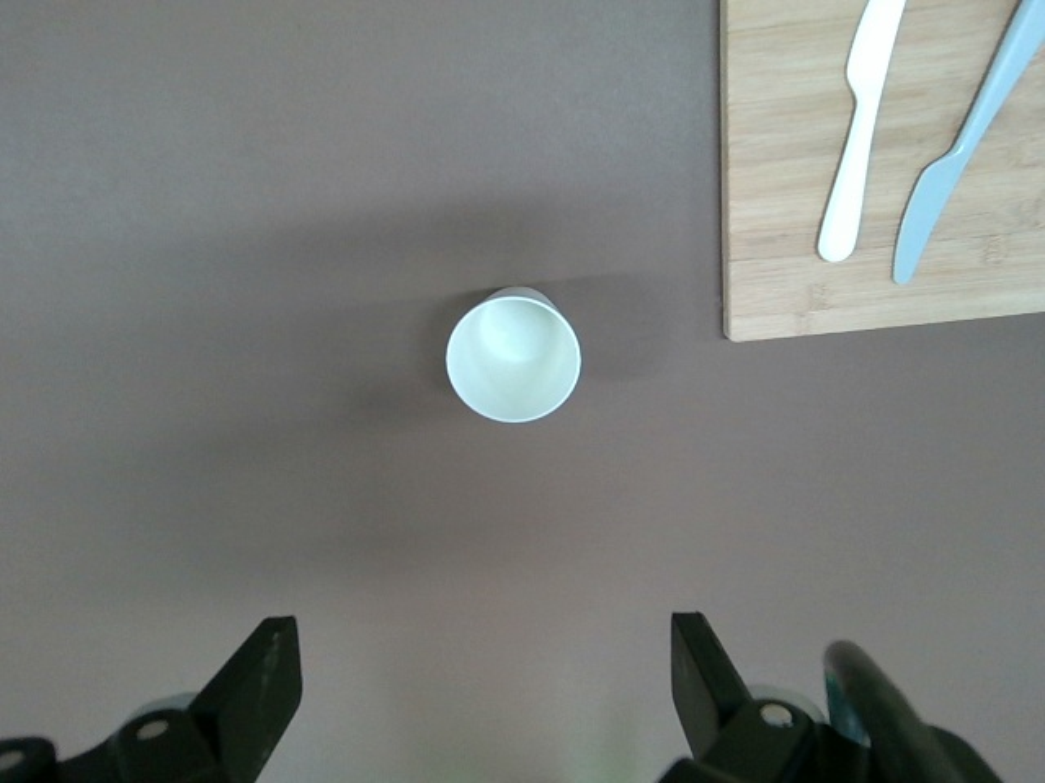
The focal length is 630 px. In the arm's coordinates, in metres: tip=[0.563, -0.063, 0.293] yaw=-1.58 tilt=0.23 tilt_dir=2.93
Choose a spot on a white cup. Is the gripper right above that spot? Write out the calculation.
White cup: at (513, 351)
Going straight down, the gripper lands at: (525, 338)
Offset right in the picture ≈ -0.009 m
Offset up in the picture ≈ -0.009 m
Picture right, in the arm's axes = (cos(yaw), sin(yaw)) = (cos(-1.58), sin(-1.58)) = (-0.009, -1.000)
Picture up, in the arm's axes = (-sin(yaw), cos(yaw)) = (1.000, -0.009)
Move = offset right × picture right + offset up × picture up = -0.009 × (-0.009, -1.000) + (-0.009) × (1.000, -0.009) = (-0.009, 0.009) m
Goal = tip + move = (0.563, -0.063) + (-0.009, 0.009) = (0.554, -0.054) m
Distance to move = √((-0.009)² + 0.009²) = 0.013 m
Lined up (within 0.02 m)? 0.013 < 0.02, so yes
